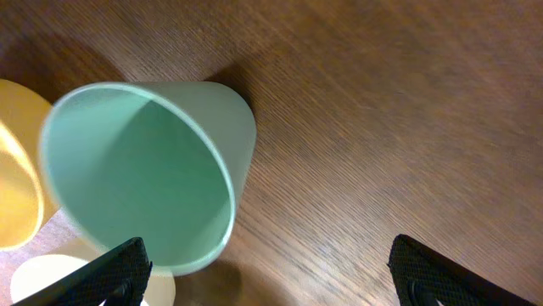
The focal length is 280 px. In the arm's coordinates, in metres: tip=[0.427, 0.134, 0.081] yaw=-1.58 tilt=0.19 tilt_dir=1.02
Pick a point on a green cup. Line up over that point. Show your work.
Green cup: pixel (148, 143)
Going straight down, the gripper lands at: (293, 159)
Offset right in the picture ≈ -0.081 m
Offset up in the picture ≈ 0.015 m
Picture right, in the arm's axes = (cos(yaw), sin(yaw)) = (cos(-1.58), sin(-1.58)) = (-0.009, -1.000)
Picture up, in the arm's axes = (-sin(yaw), cos(yaw)) = (1.000, -0.009)
Move = offset right × picture right + offset up × picture up = -0.081 × (-0.009, -1.000) + 0.015 × (1.000, -0.009) = (0.016, 0.081) m
Target = tip + move = (0.427, 0.134) + (0.016, 0.081) = (0.443, 0.215) m
Length of the move = √(0.016² + 0.081²) = 0.083 m
Lined up before the move (within 0.02 m)? 0.083 ≥ 0.02, so no
